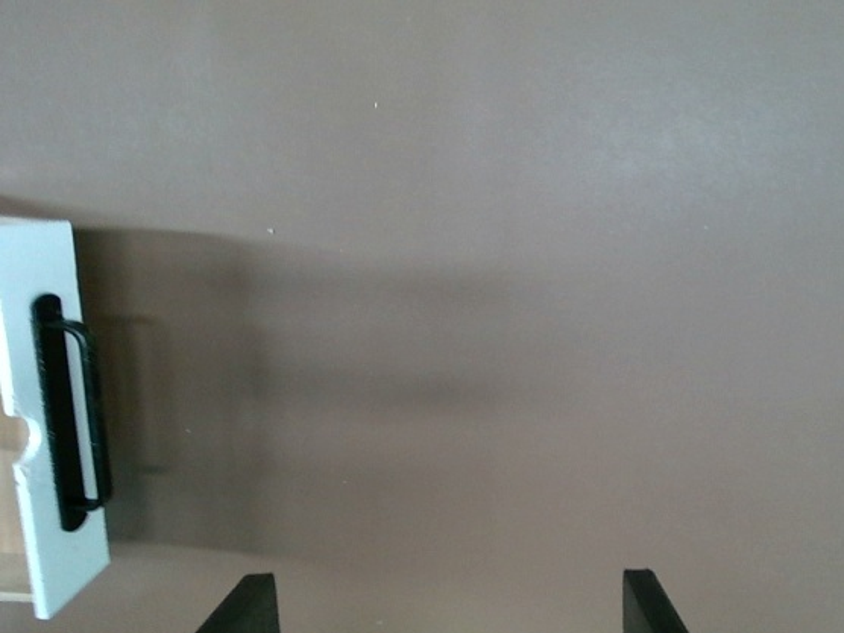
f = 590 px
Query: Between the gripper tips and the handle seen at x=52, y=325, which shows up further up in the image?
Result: the handle seen at x=52, y=325
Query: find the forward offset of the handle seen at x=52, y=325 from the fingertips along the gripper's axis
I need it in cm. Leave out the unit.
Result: 30.1
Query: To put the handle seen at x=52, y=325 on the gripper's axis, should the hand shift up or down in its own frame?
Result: up
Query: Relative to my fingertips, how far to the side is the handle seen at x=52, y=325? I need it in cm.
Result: left by 32.7
